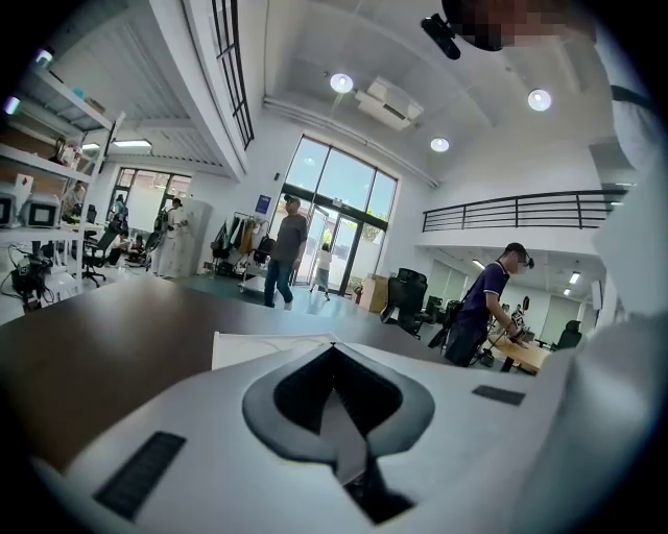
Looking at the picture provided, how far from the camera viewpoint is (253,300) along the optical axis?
255.2 centimetres

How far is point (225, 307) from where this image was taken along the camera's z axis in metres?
0.500

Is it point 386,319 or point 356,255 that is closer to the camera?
point 386,319

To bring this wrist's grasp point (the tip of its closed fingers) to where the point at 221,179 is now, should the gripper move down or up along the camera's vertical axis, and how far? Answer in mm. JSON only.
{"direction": "up", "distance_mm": 2214}

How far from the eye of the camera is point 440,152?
13.957 feet

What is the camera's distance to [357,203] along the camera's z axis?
15.694ft

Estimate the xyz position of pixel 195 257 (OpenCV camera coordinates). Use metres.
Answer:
(-3.342, -0.169, 3.094)

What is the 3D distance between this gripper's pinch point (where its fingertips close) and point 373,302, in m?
4.327

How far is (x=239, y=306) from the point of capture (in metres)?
0.545

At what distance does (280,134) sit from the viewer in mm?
3562

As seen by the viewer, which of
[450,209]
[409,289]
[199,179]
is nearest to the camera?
[409,289]

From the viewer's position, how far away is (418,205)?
202.08 inches

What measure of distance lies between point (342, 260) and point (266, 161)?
3602 millimetres

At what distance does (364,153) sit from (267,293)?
493.7 centimetres

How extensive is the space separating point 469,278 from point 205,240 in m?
10.542

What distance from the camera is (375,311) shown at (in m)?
4.217

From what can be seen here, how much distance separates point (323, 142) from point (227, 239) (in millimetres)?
4037

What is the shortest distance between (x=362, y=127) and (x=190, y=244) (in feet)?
18.910

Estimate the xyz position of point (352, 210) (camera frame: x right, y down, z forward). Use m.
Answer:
(0.598, -1.693, 4.735)

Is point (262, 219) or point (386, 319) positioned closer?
point (386, 319)

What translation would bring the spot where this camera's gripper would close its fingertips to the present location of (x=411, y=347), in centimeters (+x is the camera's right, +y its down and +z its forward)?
(32.0, 29.8, 45.9)

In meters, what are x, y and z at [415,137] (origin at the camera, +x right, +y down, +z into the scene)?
(2.802, -4.310, 4.072)

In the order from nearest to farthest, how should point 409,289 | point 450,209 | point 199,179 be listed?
1. point 409,289
2. point 199,179
3. point 450,209

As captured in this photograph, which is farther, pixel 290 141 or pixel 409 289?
pixel 290 141

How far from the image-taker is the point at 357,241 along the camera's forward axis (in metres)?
4.901

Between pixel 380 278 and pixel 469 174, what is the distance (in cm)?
447.1

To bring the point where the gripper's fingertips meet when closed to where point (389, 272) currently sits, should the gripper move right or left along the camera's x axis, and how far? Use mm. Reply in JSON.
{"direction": "right", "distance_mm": 1903}
